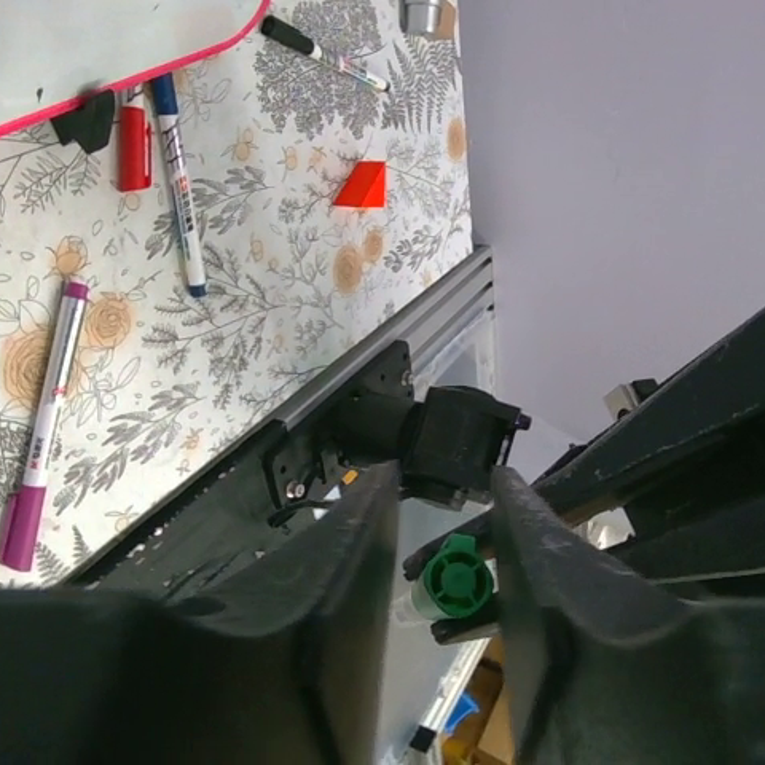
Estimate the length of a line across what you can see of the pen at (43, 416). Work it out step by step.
Physical size ≈ 14.0 cm
Endpoints: (11, 568), (72, 280)
Apparent size = √((72 - 11)² + (568 - 280)²) = 294 px
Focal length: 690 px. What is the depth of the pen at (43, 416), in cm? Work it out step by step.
Depth = focal length × physical size / apparent size = 690 × 14.0 / 294 = 32.9 cm
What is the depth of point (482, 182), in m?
0.756
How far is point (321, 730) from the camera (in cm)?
7.0
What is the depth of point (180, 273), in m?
0.396
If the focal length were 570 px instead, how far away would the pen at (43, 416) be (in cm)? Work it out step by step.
Depth = focal length × physical size / apparent size = 570 × 14.0 / 294 = 27.1 cm
